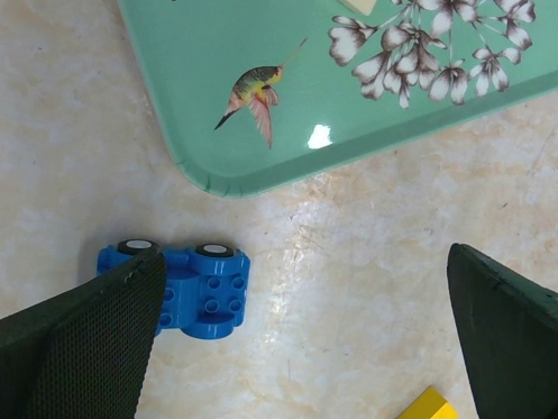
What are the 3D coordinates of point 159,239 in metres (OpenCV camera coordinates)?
(-0.077, 0.020, 0.324)

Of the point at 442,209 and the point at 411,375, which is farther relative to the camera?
the point at 411,375

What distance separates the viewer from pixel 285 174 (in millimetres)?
328

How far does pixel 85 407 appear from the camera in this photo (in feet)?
0.323

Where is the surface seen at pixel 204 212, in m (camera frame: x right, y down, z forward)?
(-0.049, 0.002, 0.329)

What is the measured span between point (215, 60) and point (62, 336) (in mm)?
243

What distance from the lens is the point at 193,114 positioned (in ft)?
1.008

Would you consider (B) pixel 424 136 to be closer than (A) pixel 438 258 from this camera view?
Yes

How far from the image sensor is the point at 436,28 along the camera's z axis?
13.48 inches

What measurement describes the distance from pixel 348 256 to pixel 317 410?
13.2cm

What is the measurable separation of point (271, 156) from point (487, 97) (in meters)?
0.182

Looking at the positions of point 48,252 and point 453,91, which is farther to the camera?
point 453,91

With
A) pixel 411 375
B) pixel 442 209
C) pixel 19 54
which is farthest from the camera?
pixel 411 375

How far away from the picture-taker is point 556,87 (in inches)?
14.71

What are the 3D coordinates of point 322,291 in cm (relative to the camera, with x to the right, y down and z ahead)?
(3.4, 6.2, 37.2)

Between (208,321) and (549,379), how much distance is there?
0.255 metres

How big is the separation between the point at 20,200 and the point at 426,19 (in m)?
0.292

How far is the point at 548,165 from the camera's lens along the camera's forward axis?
41.3cm

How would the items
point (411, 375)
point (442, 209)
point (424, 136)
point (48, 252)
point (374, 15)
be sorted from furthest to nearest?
point (411, 375), point (442, 209), point (424, 136), point (374, 15), point (48, 252)

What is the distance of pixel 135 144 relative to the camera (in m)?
0.305

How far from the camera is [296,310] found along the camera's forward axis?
1.211ft

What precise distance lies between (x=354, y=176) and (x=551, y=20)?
8.23 inches

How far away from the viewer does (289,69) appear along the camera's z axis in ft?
1.043
